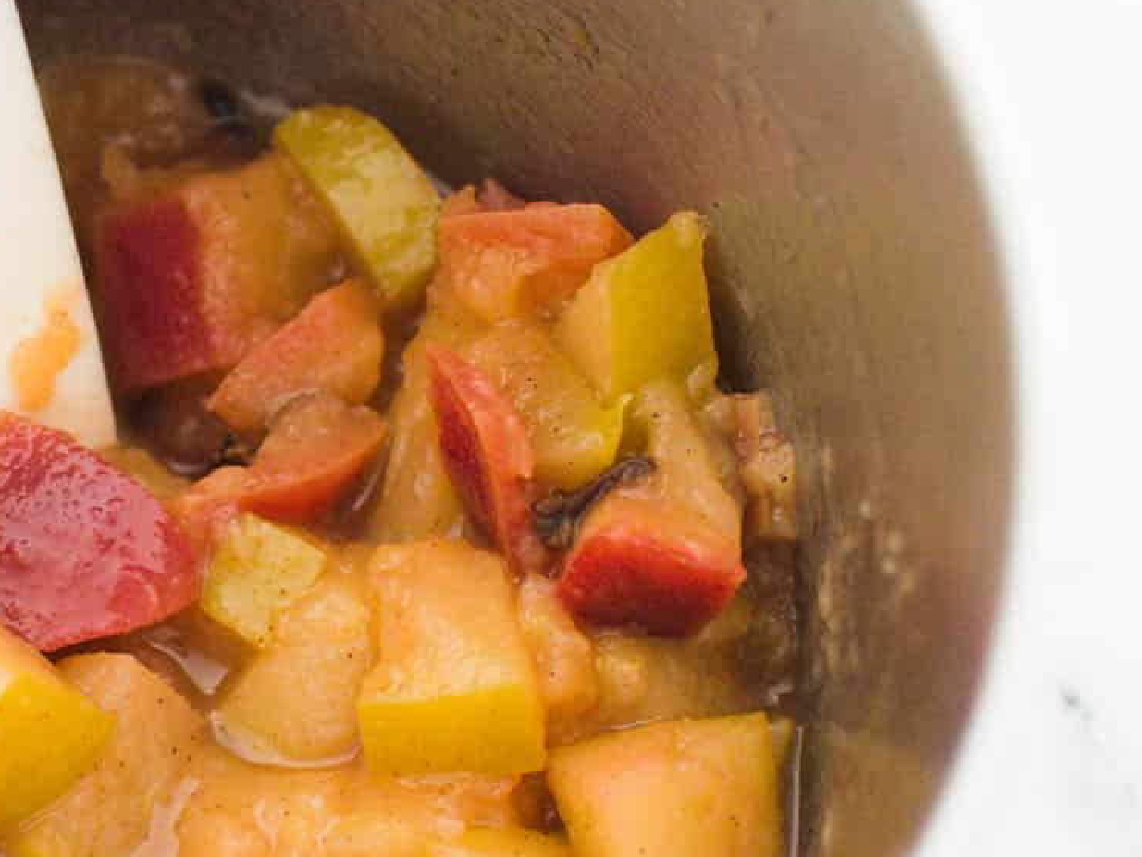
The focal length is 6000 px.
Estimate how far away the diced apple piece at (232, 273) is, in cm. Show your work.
Endpoints: (93, 300), (340, 248)
Physical span ≈ 2.3 cm
Span in pixels = √((340 − 93)² + (300 − 248)²) = 252 px
Depth = focal length × physical span ÷ span in pixels = 6000 × 2.3 ÷ 252 = 54.8 cm
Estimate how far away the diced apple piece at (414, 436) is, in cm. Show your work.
Endpoints: (428, 309), (428, 538)
Physical span ≈ 2.0 cm
Span in pixels = 538 − 309 = 229 px
Depth = focal length × physical span ÷ span in pixels = 6000 × 2.0 ÷ 229 = 52.4 cm
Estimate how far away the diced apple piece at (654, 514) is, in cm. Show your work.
Endpoints: (659, 390), (659, 638)
Physical span ≈ 2.1 cm
Span in pixels = 638 − 390 = 248 px
Depth = focal length × physical span ÷ span in pixels = 6000 × 2.1 ÷ 248 = 50.8 cm
